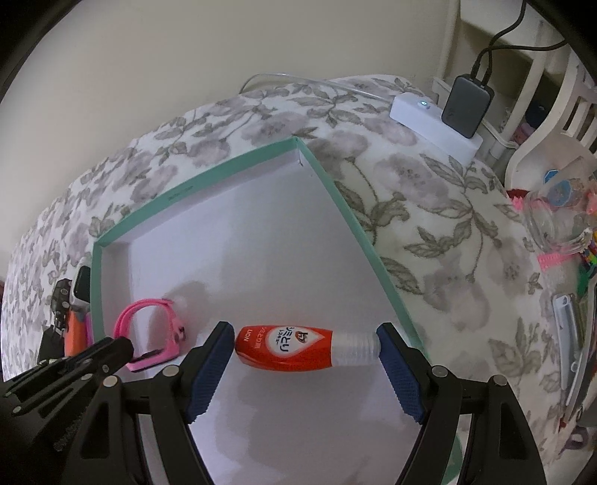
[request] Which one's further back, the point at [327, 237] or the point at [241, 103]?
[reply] point at [241, 103]
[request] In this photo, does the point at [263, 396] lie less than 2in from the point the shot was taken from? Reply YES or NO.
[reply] NO
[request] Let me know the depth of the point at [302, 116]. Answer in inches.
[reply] 9.2
